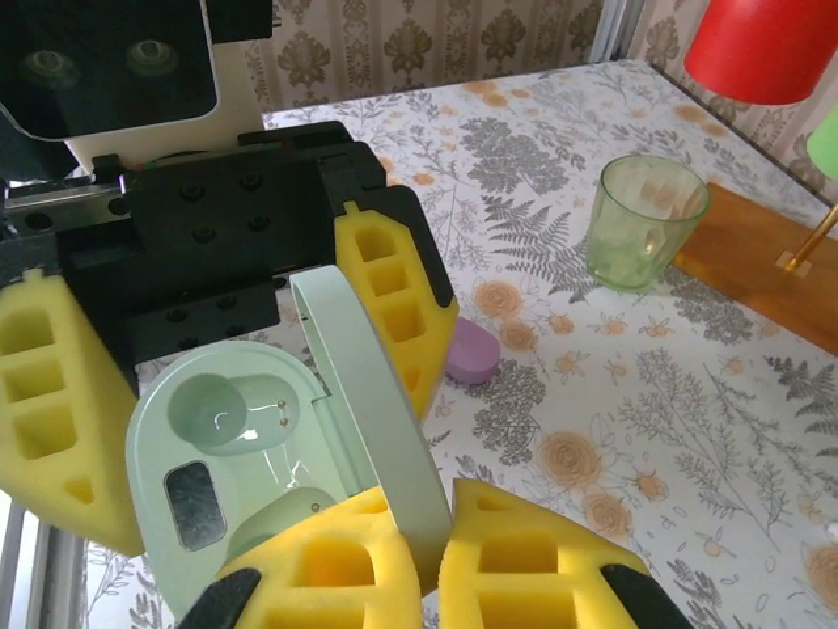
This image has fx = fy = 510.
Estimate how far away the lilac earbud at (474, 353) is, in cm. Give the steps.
Actual span ≈ 4.4 cm
Opposite edges: (467, 385), (481, 327)
Span in the image = √((481 - 467)² + (385 - 327)²) = 60 px
Depth = focal length × actual span / span in the image = 510 × 4.4 / 60 = 37.4 cm
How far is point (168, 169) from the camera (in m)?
0.14
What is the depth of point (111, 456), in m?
0.11
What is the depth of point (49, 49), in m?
0.09
